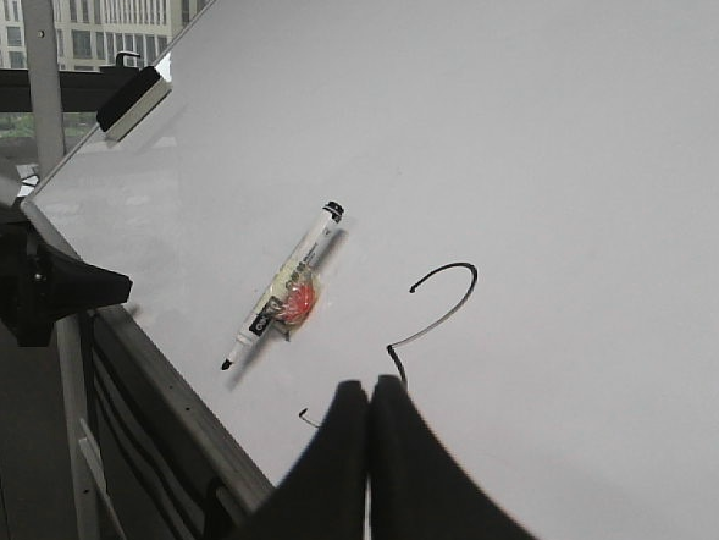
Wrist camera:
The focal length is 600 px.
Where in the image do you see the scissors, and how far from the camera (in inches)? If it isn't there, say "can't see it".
can't see it
Camera-to-point (x=620, y=211) range?
It's roughly 12.4 inches from the lens.
Do you have the black-and-white eraser in sight?
yes
